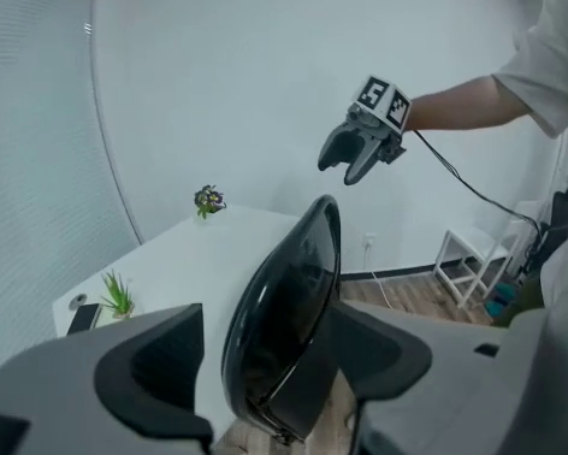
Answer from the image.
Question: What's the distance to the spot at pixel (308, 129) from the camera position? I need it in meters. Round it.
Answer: 0.87 m.

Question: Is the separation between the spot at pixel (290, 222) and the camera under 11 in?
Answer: No.

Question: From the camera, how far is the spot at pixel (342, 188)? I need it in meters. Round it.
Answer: 1.04 m.

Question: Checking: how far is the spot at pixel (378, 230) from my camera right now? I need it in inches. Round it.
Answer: 47 in.

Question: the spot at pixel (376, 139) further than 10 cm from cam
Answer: Yes.

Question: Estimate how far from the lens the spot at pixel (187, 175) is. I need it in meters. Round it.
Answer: 0.96 m.

